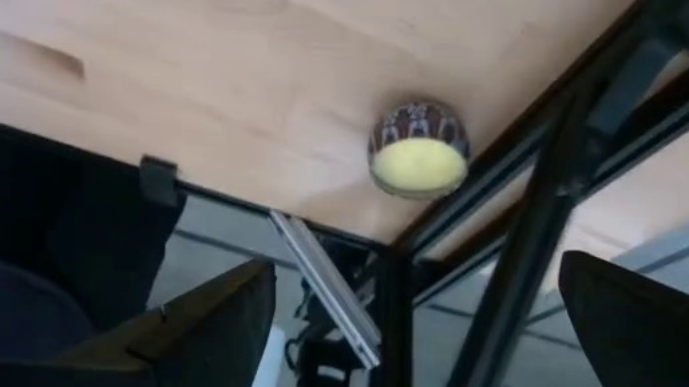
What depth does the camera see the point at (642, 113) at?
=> 24.1 cm
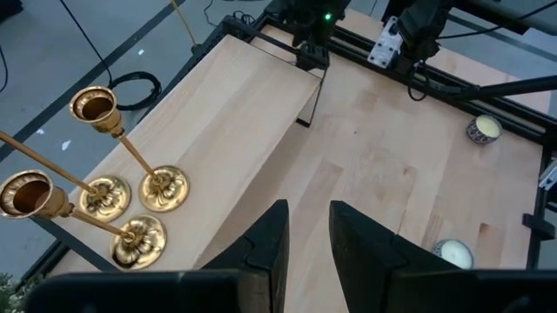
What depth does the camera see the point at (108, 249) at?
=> 33.9 cm
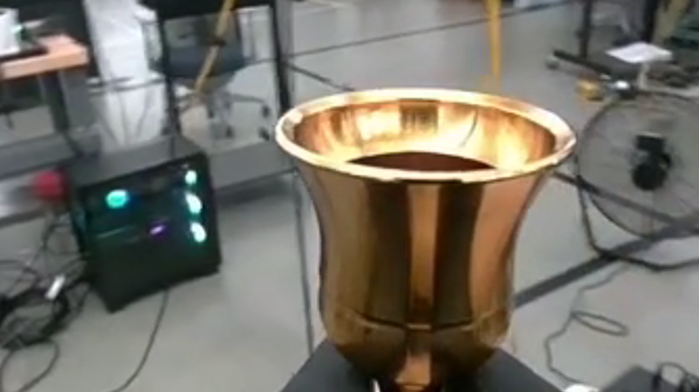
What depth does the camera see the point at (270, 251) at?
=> 267.4 cm
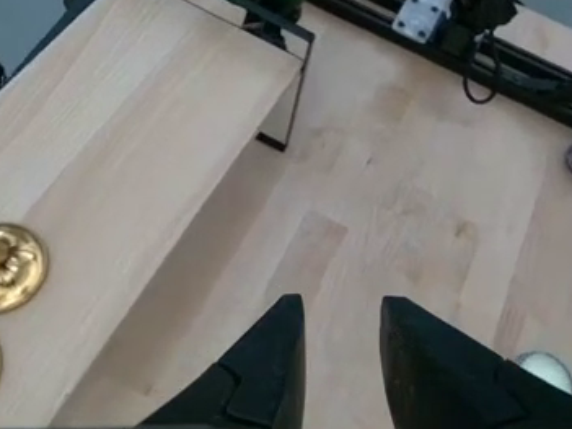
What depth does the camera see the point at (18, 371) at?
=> 34.0 cm
